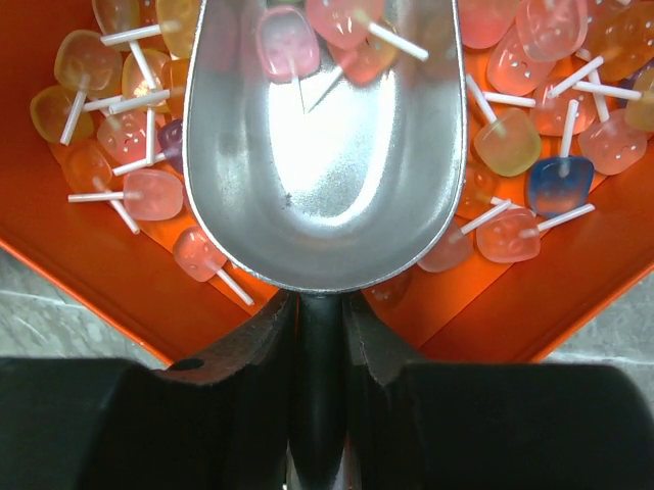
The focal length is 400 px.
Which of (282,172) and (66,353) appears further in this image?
(66,353)

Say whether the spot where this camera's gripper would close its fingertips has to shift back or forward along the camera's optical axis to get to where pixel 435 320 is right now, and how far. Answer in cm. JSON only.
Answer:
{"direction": "forward", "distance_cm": 2.1}

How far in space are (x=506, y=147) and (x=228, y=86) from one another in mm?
98

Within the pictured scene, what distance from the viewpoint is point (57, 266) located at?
125mm

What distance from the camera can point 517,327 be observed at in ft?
0.446

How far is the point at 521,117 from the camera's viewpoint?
14.0cm

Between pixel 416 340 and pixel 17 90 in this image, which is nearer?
pixel 17 90

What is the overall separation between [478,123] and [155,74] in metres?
0.116

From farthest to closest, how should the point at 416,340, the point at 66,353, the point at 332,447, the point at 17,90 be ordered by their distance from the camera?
the point at 66,353
the point at 416,340
the point at 17,90
the point at 332,447

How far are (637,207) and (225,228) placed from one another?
0.415 feet

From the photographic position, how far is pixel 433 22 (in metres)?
0.117

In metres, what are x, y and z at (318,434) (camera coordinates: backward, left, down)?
(-0.110, 0.005, 0.053)

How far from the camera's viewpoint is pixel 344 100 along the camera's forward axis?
0.448ft

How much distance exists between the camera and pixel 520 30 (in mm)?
132

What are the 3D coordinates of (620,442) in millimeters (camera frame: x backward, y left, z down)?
(-30, -22, 15)

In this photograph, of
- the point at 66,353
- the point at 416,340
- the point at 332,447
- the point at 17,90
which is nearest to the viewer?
the point at 332,447

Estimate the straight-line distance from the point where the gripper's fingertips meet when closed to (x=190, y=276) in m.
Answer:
0.058

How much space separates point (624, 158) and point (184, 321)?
6.53 inches

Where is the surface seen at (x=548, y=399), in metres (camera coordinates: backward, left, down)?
(-0.032, -0.017, 0.012)

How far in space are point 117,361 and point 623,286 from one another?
121mm

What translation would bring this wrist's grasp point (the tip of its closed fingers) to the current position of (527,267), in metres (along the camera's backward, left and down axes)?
(-0.003, -0.079, -0.009)

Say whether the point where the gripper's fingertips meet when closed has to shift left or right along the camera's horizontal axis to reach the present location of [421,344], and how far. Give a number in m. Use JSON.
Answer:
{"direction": "right", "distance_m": 0.043}

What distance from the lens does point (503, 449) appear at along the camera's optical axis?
0.029 m

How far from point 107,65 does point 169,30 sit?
28 mm

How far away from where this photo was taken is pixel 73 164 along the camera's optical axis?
0.154 metres

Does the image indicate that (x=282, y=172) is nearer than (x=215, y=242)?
No

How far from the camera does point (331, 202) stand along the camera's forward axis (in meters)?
0.135
